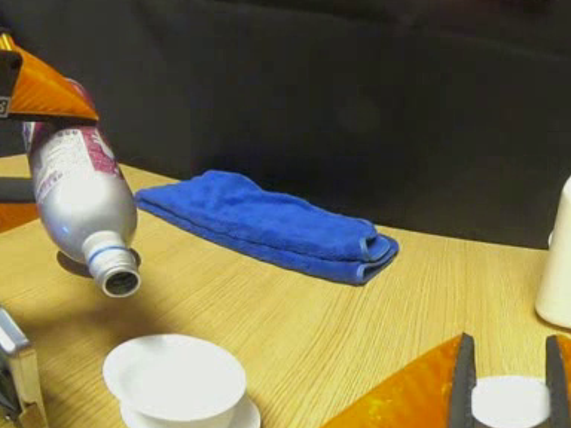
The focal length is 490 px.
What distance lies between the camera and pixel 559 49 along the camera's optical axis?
47.2cm

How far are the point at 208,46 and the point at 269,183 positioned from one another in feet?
0.846

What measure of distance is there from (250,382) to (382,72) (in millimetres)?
463

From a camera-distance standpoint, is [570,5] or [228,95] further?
[228,95]

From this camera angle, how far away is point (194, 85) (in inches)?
29.49

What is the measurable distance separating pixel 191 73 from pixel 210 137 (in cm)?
11.9

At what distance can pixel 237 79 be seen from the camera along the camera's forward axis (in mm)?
709

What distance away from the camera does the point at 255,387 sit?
349mm

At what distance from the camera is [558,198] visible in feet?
1.837

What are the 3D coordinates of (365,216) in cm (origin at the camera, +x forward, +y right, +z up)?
(70.7, 11.9, -0.3)

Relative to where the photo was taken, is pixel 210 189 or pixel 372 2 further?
pixel 210 189

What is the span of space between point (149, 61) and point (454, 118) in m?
0.522

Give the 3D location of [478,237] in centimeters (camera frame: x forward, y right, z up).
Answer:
(64.2, 27.1, -4.2)

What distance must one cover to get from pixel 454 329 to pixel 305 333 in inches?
5.70

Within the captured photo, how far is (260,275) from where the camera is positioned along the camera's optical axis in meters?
0.547

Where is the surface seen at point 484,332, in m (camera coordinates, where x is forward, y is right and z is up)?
(0.429, 0.182, -0.138)

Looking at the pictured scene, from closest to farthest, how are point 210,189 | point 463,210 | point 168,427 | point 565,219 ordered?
point 168,427 < point 565,219 < point 463,210 < point 210,189

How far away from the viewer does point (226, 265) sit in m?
0.566

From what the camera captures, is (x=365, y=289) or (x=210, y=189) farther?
(x=210, y=189)

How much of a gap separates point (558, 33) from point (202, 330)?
545 millimetres

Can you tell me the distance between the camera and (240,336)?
42.3 cm

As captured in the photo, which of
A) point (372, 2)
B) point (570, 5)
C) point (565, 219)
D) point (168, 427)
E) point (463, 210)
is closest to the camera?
point (168, 427)

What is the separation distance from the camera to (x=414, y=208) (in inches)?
26.14
